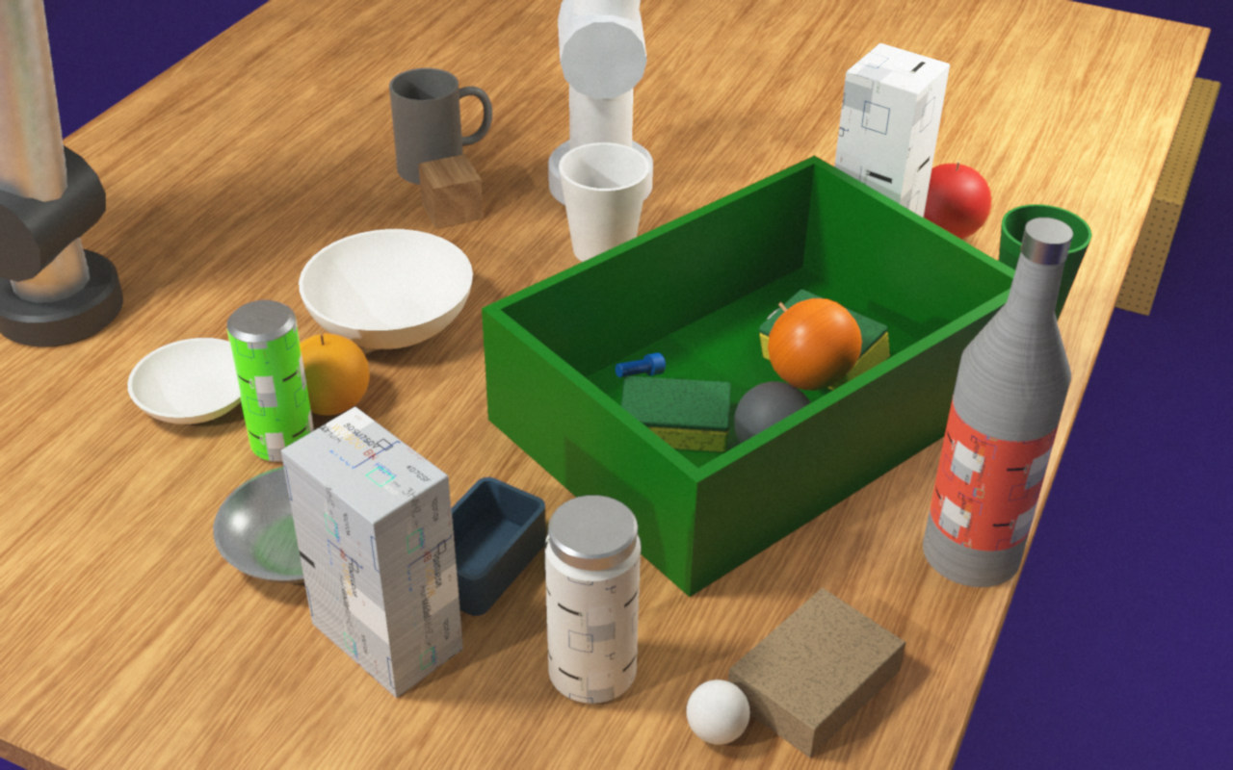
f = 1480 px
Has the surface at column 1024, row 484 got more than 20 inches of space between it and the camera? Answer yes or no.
yes
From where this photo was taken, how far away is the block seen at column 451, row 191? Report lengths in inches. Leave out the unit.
57.7
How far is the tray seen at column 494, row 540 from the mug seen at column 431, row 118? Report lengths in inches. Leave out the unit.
21.0
